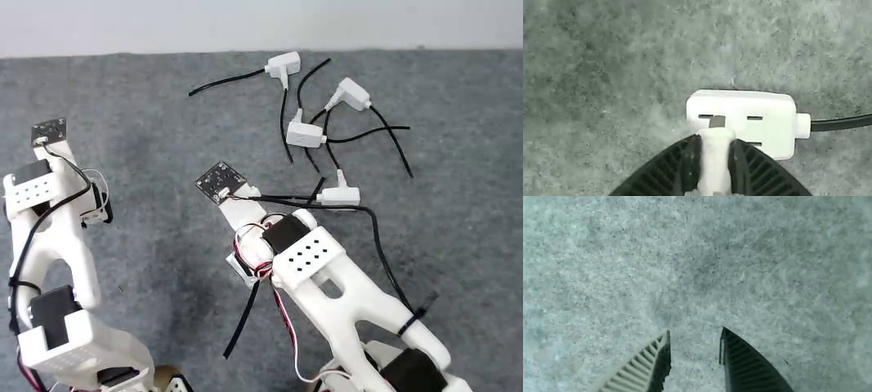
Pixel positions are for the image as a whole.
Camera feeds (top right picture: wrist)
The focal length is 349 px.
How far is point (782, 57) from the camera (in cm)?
17.4
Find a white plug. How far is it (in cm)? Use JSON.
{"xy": [712, 177], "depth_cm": 12.7}
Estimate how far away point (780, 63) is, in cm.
17.5
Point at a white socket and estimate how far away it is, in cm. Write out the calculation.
Position in the image: (744, 119)
Endpoints: (692, 94), (807, 137)
Size in pixels = sqrt((807 - 692)**2 + (137 - 94)**2) = 123 px
Physical size ~ 5.9 cm
Distance from the camera = focal length * physical size / size in pixels = 349 * 5.9 / 123 = 16.7 cm
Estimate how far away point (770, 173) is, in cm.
11.2
